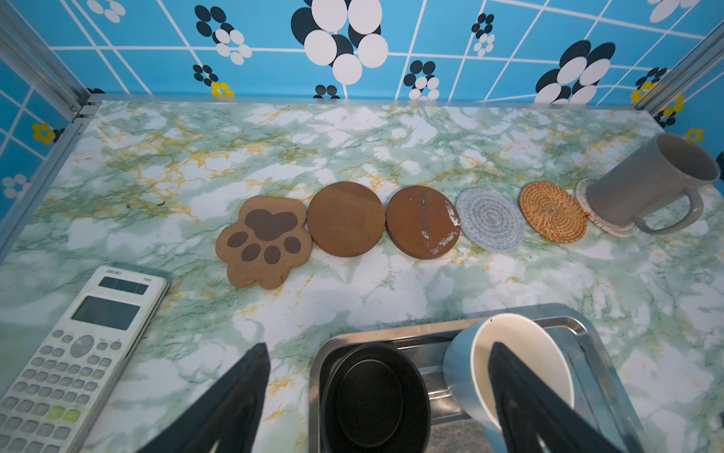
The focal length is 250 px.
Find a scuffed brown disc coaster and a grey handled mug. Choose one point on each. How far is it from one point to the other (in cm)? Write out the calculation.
Scuffed brown disc coaster: at (423, 221), depth ≈ 36.5 cm
Grey handled mug: at (669, 167), depth ≈ 31.9 cm
Offset in the image plane ≈ 30.9 cm
Depth offset = 36.5 − 31.9 = 4.6 cm
Distance = √(offset in the image plane² + depth offset²) = √(30.9² + 4.6²) = 31.2 cm
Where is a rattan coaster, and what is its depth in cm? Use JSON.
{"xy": [624, 231], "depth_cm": 40.4}
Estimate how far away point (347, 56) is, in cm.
46.2
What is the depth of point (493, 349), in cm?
9.1
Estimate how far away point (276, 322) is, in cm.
29.2
